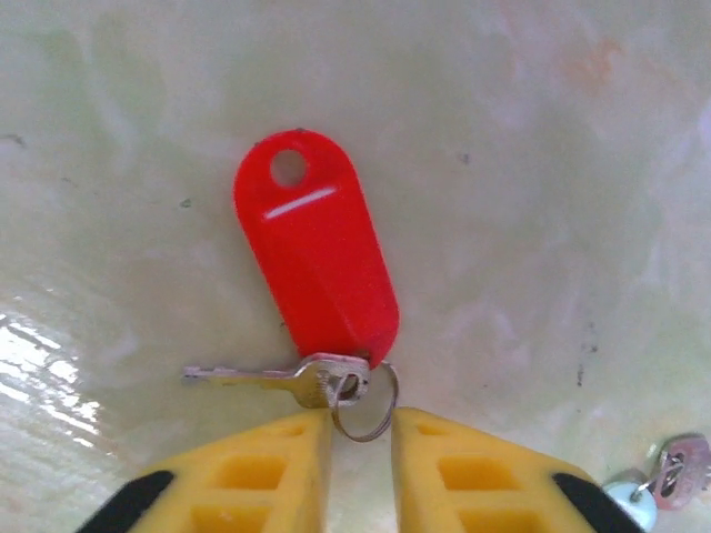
the red key tag at column 307, row 227 measured width:
2 centimetres
longest side of the red key tag at column 307, row 227:
4 centimetres
